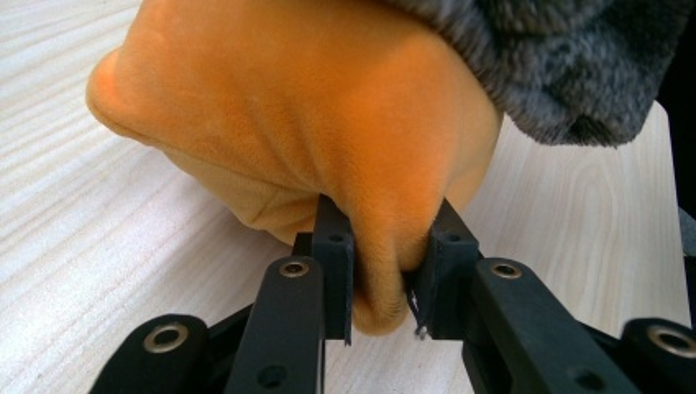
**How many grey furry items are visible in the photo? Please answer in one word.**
One

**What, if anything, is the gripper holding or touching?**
The gripper is pinching a corner of a soft, orange, plush item.

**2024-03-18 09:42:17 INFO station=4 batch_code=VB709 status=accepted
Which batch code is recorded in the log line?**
The batch code is VB709.

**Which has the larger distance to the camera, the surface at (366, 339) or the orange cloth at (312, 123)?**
the surface at (366, 339)

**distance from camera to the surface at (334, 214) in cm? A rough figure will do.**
9 centimeters

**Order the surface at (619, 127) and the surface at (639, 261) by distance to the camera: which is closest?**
the surface at (619, 127)

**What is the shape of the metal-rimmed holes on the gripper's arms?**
The metal-rimmed holes are round.

